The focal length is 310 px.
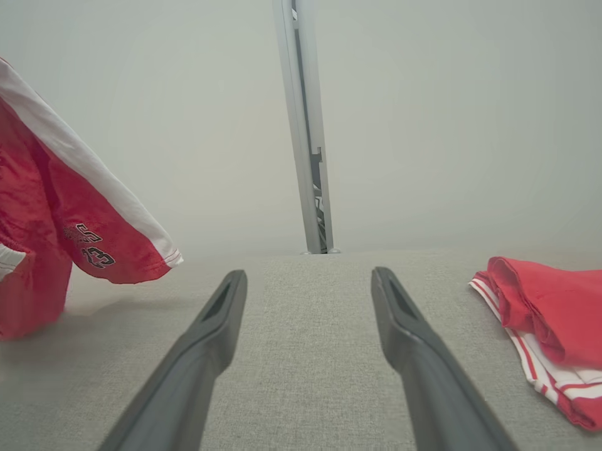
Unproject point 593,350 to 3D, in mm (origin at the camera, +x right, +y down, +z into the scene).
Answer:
(219, 94, 224)

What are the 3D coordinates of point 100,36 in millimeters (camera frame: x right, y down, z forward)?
(-453, -428, 688)

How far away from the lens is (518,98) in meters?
0.619

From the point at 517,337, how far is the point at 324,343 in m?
0.171

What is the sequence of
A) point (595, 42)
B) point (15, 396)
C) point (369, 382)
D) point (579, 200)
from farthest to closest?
point (579, 200), point (595, 42), point (15, 396), point (369, 382)

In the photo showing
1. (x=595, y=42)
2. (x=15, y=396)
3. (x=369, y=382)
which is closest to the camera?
(x=369, y=382)

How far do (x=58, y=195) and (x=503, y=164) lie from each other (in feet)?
2.560

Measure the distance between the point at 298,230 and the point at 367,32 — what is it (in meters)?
0.462

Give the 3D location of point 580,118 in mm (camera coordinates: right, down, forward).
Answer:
(570, -218, 613)

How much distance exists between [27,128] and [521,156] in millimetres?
818

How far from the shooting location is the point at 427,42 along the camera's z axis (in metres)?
0.609

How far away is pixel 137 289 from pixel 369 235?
531 millimetres

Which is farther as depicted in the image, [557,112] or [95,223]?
[557,112]

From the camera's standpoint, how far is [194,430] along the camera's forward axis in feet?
0.218

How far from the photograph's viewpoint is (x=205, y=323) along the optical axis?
0.272ft

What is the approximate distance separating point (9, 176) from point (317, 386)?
12.83 inches

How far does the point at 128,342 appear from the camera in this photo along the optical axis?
0.336m

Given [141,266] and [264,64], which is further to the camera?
[264,64]

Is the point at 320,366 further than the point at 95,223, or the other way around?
the point at 95,223

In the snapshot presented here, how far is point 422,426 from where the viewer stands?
6.5 centimetres

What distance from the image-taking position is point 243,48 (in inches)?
26.08

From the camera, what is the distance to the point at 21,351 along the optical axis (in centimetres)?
34.9

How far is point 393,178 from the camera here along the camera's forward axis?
722mm
